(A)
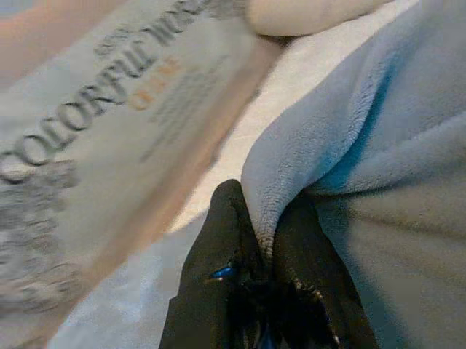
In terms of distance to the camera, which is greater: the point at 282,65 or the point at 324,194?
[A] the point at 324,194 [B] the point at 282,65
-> B
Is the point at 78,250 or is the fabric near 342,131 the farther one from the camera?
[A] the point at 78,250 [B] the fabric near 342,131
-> A
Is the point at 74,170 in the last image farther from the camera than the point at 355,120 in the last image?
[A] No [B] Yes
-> B
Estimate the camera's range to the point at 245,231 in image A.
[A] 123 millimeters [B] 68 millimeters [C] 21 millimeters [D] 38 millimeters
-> B
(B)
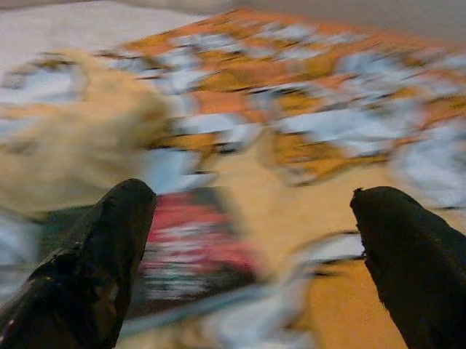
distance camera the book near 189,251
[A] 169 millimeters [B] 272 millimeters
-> B
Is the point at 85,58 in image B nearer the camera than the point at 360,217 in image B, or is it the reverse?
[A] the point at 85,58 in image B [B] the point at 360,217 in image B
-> B
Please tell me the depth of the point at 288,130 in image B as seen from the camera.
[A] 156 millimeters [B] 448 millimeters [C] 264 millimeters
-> B
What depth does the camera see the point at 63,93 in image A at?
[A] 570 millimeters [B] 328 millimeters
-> A
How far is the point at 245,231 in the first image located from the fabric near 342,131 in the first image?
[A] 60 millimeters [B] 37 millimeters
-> B
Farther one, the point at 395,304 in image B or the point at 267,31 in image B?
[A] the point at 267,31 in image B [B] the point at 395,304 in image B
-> A
